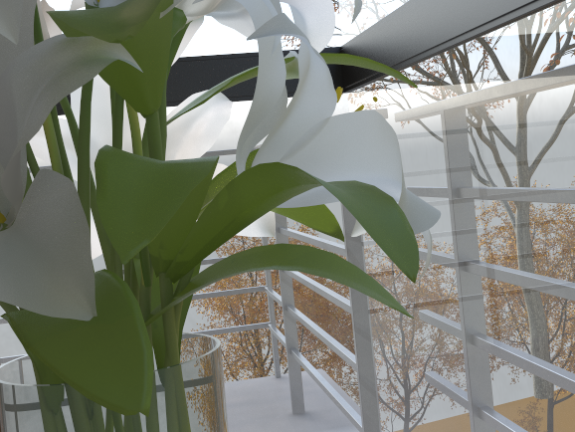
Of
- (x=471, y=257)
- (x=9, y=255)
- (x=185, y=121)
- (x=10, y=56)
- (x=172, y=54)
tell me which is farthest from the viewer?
(x=471, y=257)

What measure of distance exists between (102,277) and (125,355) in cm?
6

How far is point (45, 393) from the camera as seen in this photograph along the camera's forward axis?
1.65 ft

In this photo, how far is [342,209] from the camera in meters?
6.75

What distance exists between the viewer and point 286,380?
775 centimetres

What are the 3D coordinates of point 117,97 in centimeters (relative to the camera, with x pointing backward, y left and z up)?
(-53, 10, 7)

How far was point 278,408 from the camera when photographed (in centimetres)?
705

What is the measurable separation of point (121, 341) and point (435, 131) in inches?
114

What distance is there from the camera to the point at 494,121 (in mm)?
2940

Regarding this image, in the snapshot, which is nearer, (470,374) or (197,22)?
(197,22)

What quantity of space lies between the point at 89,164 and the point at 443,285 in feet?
9.43

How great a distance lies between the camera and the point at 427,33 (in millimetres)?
1234

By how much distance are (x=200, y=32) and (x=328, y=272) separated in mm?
3898

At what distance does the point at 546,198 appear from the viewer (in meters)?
4.73

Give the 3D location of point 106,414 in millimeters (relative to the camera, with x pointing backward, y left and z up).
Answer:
(-502, 100, -110)

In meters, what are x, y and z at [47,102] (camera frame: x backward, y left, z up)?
(-0.41, 0.11, 0.05)

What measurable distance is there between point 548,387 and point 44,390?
67.6 ft

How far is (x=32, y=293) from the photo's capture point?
0.39 metres

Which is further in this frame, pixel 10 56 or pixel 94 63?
pixel 10 56

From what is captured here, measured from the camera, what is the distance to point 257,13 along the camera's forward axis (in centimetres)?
54

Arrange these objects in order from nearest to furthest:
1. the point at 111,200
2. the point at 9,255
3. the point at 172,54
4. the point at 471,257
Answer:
the point at 111,200 < the point at 9,255 < the point at 172,54 < the point at 471,257

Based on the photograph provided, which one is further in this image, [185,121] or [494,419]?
[494,419]

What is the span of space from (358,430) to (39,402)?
6518 millimetres
